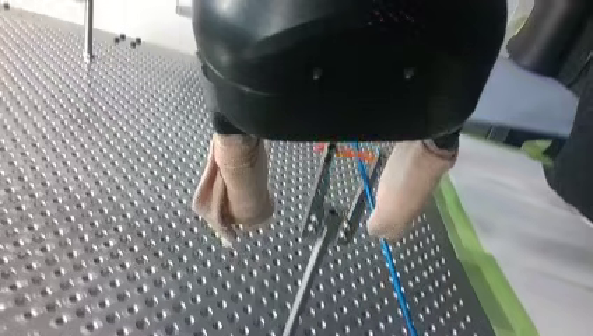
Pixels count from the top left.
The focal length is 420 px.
Is point (x=88, y=214) nearer the camera than point (x=202, y=154), or is it the reverse?
=> point (x=88, y=214)
Point (x=46, y=137) nearer to the lens than point (x=21, y=88)? Yes or no?
=> yes
the depth at point (x=550, y=94) in millimetres? Number only.
=> 1105
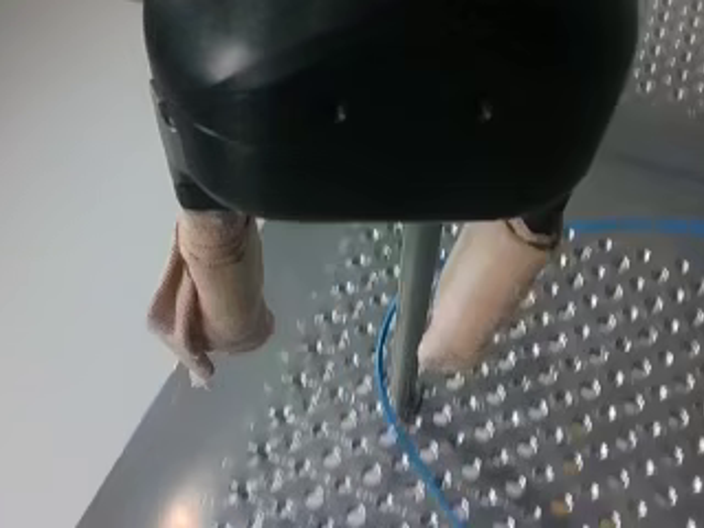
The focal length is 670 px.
Is point (x=9, y=304) nearer the camera than point (x=423, y=467), or is it the reverse?
=> point (x=423, y=467)
the depth at point (x=557, y=423) in millimetres? Number only.
=> 316
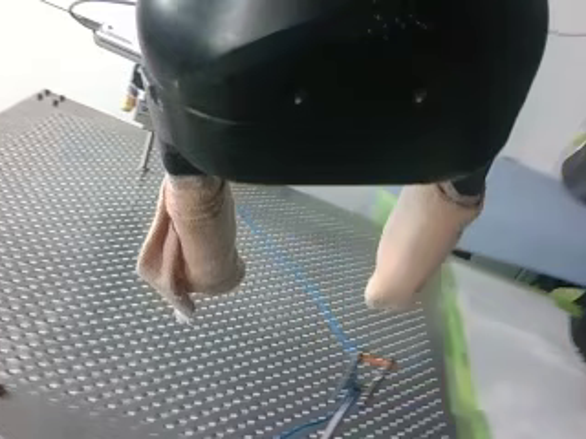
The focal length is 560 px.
Is point (x=123, y=359) nearer the camera than point (x=65, y=242), or is it the reverse?
=> point (x=123, y=359)
the depth at point (x=354, y=207) in millimetres? Number only.
=> 1163
